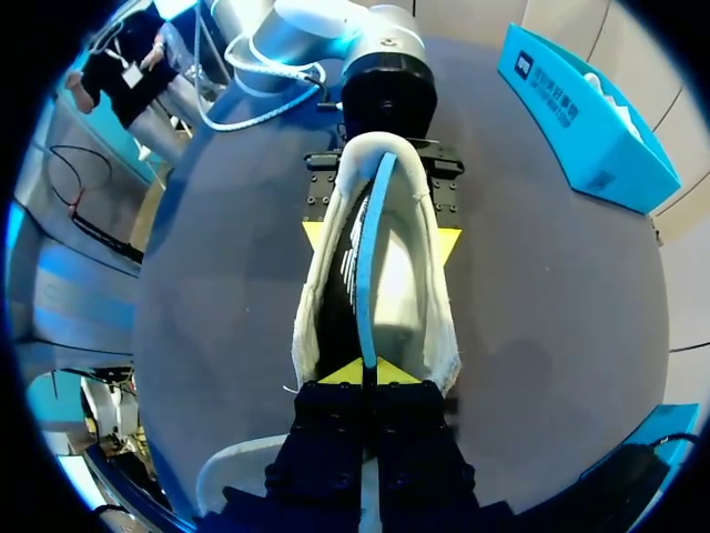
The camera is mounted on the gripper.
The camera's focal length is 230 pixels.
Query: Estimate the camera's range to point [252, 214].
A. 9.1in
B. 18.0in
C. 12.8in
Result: A.
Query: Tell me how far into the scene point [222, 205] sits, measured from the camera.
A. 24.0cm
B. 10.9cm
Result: A.
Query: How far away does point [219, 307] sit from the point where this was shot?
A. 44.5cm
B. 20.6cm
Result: B.
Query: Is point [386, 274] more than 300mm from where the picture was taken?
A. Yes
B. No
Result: B.
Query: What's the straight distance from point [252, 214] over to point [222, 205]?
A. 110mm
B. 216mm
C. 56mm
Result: C.
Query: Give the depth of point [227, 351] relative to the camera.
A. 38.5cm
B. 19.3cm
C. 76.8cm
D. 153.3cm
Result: B.
